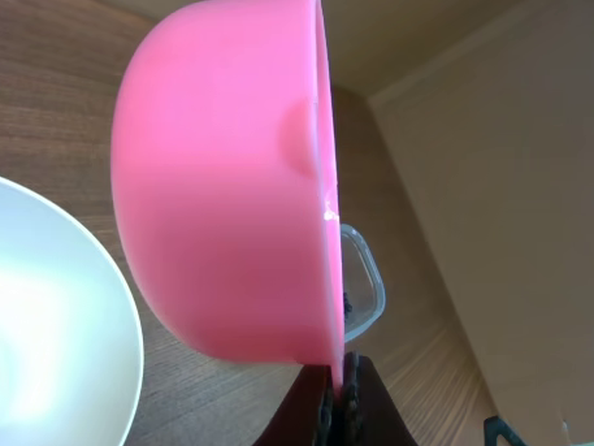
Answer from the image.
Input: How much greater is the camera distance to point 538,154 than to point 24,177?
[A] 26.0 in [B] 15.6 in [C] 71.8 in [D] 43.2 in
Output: [B] 15.6 in
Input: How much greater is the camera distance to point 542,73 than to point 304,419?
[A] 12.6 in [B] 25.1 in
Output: [B] 25.1 in
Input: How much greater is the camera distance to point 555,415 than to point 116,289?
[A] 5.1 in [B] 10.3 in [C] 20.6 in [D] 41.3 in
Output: [C] 20.6 in
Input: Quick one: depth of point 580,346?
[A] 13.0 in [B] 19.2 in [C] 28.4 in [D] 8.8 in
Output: [C] 28.4 in
